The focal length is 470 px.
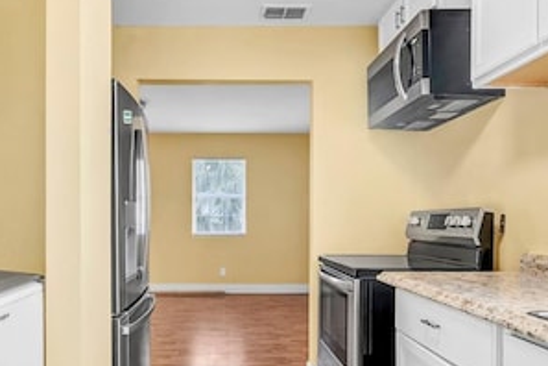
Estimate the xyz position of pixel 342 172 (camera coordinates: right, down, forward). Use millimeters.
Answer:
(438, -47, 3249)

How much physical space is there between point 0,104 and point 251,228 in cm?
570

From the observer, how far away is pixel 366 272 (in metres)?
2.23

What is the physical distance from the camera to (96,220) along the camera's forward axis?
177cm

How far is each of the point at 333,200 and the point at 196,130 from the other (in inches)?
168

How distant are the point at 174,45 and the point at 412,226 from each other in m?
1.94

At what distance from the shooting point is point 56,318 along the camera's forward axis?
1.51m

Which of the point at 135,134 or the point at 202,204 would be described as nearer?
the point at 135,134

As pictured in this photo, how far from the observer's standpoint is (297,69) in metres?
3.30

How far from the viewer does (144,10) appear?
2954mm

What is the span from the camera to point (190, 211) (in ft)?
23.9

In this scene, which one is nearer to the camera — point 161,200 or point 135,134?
point 135,134

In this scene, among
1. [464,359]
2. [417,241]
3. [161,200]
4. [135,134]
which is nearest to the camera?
[464,359]

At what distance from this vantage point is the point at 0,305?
46.6 inches

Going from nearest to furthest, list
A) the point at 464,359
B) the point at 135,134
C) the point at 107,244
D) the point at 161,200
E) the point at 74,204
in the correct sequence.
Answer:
1. the point at 464,359
2. the point at 74,204
3. the point at 107,244
4. the point at 135,134
5. the point at 161,200

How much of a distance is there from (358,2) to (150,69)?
1380 mm

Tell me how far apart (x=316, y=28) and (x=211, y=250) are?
15.3ft

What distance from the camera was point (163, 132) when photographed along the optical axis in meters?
7.18

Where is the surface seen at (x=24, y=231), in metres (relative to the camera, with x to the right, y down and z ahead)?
(-1.04, 0.21, 1.81)

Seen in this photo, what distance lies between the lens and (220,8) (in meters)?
2.98

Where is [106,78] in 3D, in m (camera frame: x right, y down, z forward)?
(-0.73, -0.44, 2.00)

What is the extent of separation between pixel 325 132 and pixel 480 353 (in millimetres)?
2173

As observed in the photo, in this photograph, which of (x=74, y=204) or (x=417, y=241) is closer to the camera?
(x=74, y=204)
